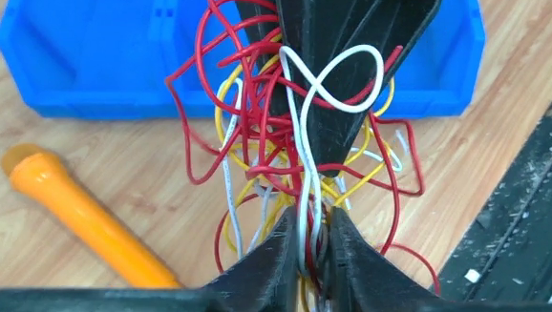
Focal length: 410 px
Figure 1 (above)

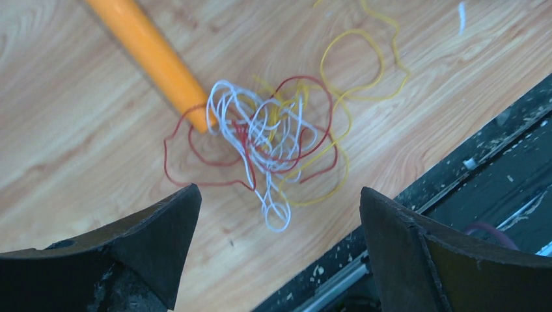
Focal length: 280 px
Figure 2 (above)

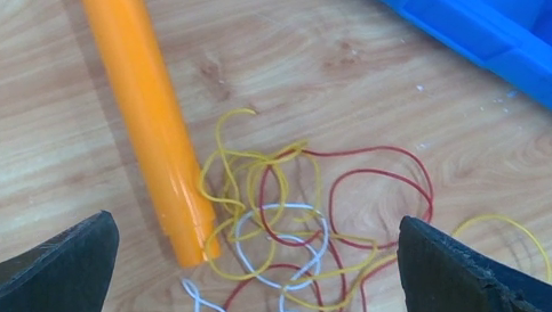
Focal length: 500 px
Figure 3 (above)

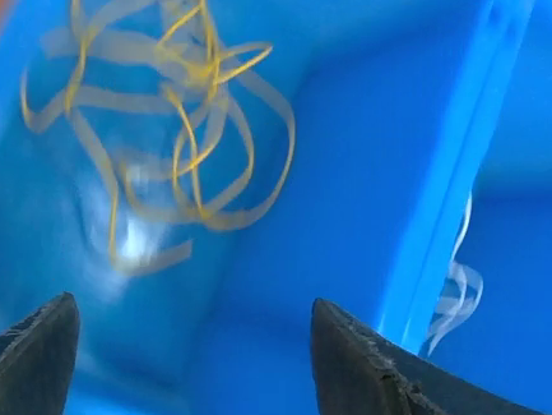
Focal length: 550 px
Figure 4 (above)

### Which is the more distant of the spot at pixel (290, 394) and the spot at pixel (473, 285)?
spot at pixel (473, 285)

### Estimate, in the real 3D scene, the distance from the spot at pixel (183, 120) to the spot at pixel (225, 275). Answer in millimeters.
77

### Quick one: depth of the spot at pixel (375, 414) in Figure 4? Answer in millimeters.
98

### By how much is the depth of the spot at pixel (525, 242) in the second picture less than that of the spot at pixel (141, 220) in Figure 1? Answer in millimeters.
129

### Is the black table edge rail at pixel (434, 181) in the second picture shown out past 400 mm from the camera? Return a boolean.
False

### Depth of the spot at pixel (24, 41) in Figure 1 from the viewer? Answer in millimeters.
431

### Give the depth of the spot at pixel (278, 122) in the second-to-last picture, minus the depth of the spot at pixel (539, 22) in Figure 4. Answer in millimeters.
63

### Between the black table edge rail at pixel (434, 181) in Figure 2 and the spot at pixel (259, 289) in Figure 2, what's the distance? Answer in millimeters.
236

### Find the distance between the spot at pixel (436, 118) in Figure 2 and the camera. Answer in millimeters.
305

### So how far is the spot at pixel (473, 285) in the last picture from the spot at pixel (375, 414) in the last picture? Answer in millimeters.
263

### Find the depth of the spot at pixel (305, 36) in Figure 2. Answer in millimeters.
288

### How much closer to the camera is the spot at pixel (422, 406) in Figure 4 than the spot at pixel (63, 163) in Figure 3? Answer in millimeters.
202

